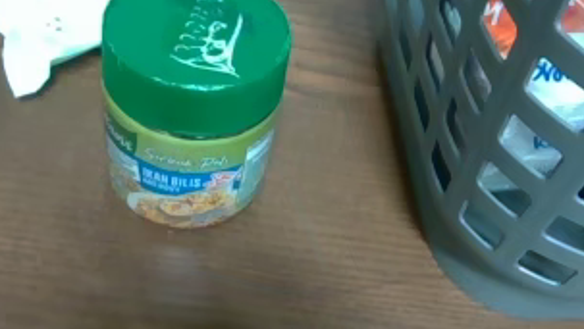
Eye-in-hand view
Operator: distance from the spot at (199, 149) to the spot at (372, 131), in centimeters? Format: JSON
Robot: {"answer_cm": 12.0}
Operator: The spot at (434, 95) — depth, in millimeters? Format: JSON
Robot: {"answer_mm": 257}
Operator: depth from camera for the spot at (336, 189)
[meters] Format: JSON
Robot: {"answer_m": 0.285}
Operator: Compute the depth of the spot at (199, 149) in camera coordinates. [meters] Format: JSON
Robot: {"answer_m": 0.217}
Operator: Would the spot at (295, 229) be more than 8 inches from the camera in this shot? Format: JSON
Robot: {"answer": true}
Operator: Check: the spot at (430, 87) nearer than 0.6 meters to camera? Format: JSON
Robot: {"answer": true}
